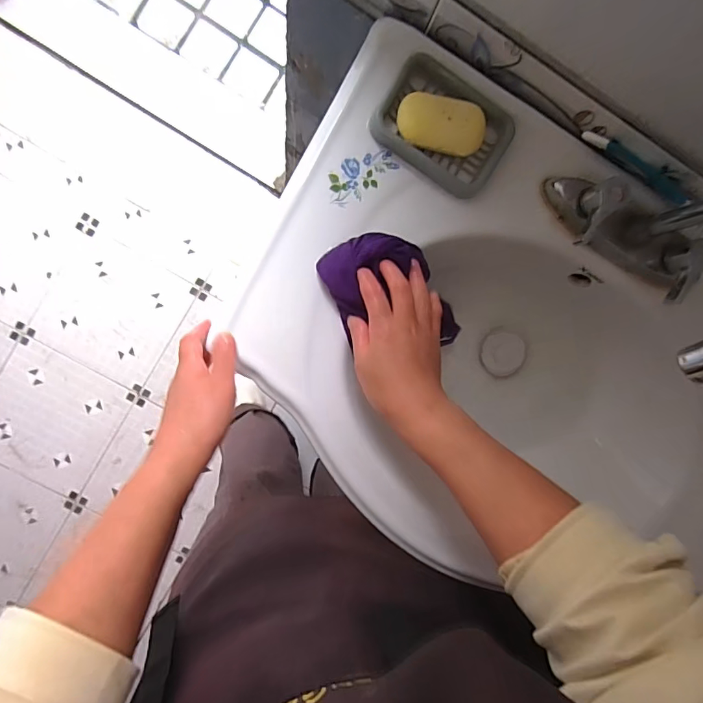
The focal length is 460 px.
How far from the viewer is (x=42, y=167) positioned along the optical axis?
3.448 feet

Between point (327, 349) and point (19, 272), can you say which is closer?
point (327, 349)

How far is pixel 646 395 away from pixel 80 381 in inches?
44.93

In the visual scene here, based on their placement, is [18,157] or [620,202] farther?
[18,157]

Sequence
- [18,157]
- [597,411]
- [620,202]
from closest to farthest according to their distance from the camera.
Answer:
[620,202] < [597,411] < [18,157]

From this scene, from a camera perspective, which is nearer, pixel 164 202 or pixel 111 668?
pixel 111 668

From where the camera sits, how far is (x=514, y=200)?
44.5 centimetres

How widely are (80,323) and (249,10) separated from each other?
2.781 feet

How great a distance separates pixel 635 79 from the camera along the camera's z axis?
444 millimetres

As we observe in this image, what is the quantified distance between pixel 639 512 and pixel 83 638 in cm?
49.1

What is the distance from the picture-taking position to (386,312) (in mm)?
384

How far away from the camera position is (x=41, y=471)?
108.8 centimetres

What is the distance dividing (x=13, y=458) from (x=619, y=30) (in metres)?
1.35

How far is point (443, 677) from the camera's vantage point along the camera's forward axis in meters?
0.21

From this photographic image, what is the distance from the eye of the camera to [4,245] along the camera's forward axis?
105.1 cm

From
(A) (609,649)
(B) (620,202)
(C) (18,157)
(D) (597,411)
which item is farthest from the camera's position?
(C) (18,157)

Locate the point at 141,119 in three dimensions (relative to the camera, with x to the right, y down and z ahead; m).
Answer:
(-0.494, -0.544, 1.079)

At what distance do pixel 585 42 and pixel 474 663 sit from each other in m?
0.53

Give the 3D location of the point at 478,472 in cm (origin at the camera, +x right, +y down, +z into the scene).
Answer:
(8.9, 8.4, 32.0)

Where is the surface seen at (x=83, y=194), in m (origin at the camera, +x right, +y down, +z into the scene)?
(-0.620, -0.364, 1.065)

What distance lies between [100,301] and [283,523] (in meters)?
0.81

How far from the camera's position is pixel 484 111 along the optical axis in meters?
0.41

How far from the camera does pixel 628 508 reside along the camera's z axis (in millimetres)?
477
